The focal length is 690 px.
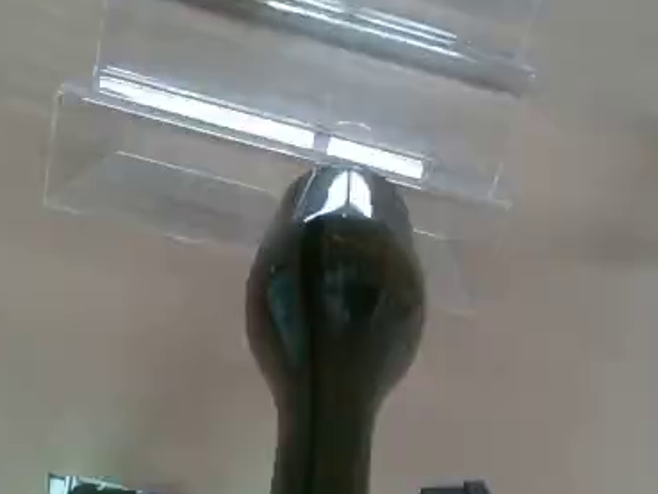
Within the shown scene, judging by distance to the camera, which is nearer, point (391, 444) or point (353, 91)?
point (353, 91)

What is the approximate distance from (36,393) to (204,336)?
180 mm

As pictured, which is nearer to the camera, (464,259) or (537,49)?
(537,49)

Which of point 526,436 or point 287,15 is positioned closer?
point 287,15

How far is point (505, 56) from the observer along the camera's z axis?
1.793ft

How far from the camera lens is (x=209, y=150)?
22.74 inches

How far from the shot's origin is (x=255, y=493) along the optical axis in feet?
2.25

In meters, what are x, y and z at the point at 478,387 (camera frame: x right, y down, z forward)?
(0.140, 0.132, 0.641)

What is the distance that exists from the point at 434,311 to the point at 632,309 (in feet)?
0.58

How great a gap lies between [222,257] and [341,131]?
15.2 centimetres

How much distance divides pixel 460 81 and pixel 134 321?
35.4cm

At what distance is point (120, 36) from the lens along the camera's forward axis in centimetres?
55.1

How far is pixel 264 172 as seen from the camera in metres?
0.58

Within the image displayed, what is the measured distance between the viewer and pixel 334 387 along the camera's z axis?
235mm

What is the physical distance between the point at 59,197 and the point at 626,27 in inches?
18.88

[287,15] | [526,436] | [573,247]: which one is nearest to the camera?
[287,15]

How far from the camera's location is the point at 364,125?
567 millimetres

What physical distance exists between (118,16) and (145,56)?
3.5 cm

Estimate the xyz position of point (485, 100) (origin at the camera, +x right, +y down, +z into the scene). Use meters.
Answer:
(0.125, -0.116, 0.558)

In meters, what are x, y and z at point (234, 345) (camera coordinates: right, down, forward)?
(-0.087, 0.091, 0.634)

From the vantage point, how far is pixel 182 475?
2.237ft

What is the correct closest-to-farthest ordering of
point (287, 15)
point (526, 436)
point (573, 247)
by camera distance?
1. point (287, 15)
2. point (573, 247)
3. point (526, 436)

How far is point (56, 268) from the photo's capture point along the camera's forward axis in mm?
615
